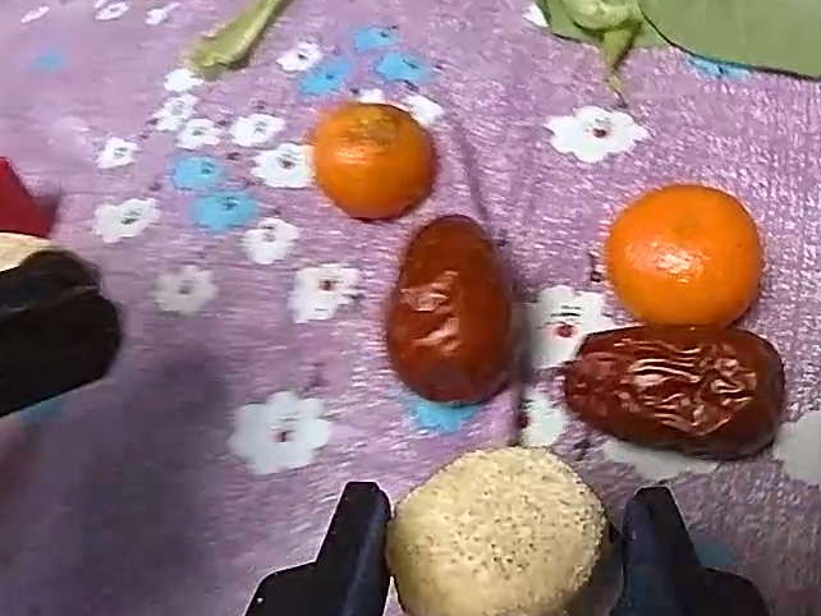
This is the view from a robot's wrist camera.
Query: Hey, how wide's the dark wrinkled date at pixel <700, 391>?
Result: 2.3 centimeters
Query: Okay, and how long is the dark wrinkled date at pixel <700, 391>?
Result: 4.2 centimeters
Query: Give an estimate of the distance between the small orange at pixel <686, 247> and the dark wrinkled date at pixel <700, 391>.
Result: 3.2 centimeters
